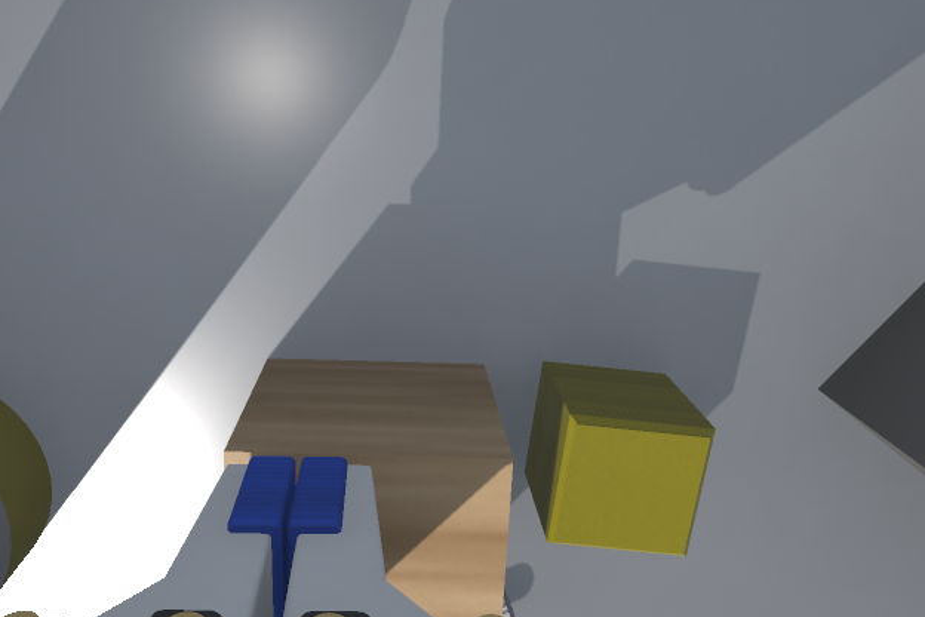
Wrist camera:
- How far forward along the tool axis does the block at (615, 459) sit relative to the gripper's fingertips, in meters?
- 0.013 m.
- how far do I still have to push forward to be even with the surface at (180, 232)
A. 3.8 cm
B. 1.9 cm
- A
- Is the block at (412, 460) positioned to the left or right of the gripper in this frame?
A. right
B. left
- A
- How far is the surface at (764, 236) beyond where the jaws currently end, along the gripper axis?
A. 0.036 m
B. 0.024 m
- A
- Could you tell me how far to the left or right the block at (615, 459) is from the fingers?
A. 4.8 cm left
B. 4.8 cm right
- B
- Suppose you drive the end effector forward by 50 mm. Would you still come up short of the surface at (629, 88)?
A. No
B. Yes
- A
